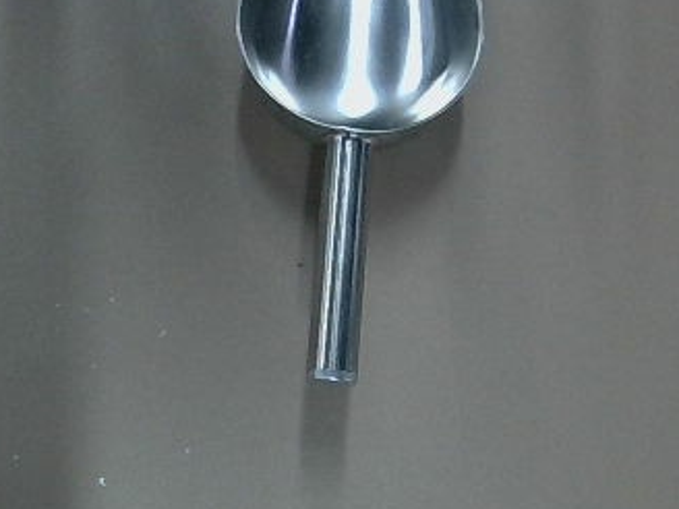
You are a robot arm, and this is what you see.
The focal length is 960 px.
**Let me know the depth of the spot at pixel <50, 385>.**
That's 38.4 cm.

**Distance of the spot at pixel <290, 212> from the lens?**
Close to 40.6 cm.

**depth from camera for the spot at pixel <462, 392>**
Around 40.7 cm.

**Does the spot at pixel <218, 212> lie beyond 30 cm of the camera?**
yes

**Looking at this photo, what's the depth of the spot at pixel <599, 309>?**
I'd estimate 41.9 cm.

